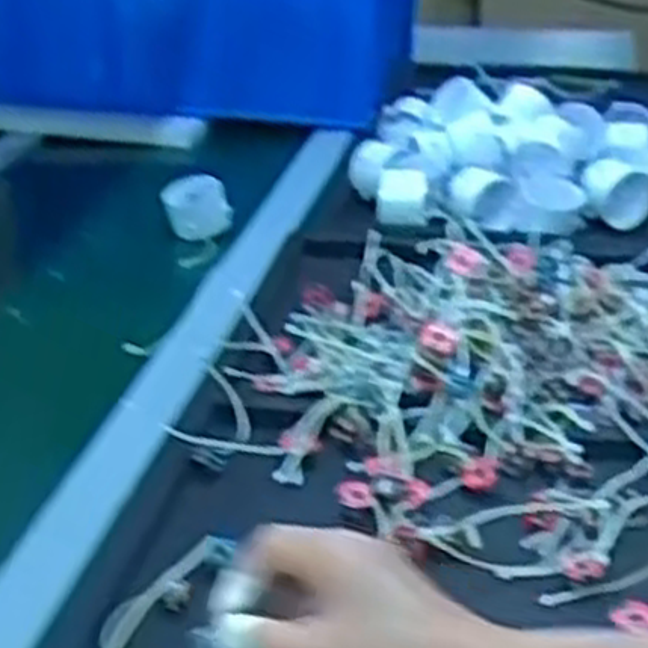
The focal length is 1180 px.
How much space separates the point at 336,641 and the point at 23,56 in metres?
1.106

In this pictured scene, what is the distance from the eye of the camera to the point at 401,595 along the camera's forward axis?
0.434m

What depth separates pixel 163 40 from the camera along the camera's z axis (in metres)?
1.347

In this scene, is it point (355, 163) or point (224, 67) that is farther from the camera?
point (224, 67)

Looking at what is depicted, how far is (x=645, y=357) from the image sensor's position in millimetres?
766

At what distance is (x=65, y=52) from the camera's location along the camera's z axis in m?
1.378

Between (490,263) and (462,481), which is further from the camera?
(490,263)

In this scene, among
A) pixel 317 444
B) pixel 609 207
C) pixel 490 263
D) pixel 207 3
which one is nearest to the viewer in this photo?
pixel 317 444

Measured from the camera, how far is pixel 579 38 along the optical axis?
1.761m

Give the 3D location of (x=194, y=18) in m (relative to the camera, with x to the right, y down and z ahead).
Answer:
(-0.142, -0.332, 1.321)

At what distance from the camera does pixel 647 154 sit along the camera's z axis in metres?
1.092

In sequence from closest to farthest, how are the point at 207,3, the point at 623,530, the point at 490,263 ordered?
the point at 623,530
the point at 490,263
the point at 207,3

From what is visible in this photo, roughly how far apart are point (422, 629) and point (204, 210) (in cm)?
69.8

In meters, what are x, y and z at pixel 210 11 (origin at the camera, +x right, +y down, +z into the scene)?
(-0.123, -0.337, 1.309)

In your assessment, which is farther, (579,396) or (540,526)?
(579,396)

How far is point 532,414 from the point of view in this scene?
0.706m

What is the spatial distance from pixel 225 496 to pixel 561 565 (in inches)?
7.43

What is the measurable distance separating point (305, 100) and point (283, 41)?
7.0 centimetres

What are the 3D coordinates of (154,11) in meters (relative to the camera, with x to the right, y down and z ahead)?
(-0.187, -0.345, 1.336)

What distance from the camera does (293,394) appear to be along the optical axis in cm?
73.1

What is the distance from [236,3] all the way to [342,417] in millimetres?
710

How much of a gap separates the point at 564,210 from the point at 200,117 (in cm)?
52.0

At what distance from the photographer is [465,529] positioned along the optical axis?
2.012ft
